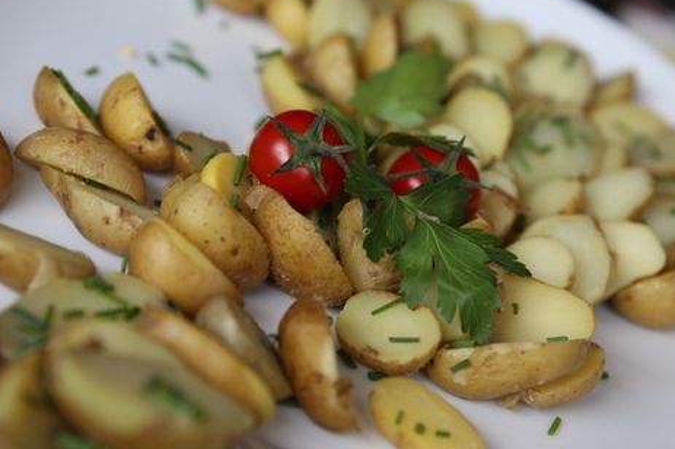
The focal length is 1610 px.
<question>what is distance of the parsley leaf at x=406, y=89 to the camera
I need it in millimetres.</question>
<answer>523 millimetres</answer>
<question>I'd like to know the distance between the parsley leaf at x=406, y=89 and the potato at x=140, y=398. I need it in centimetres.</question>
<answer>18.7 centimetres</answer>
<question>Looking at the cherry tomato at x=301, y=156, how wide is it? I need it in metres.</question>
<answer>0.029 metres</answer>
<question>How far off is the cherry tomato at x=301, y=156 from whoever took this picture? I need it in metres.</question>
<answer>0.442 metres</answer>
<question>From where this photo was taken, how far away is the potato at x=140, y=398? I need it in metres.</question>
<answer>0.371 metres</answer>
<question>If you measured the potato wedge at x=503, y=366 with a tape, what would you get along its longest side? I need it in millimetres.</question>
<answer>43 millimetres</answer>
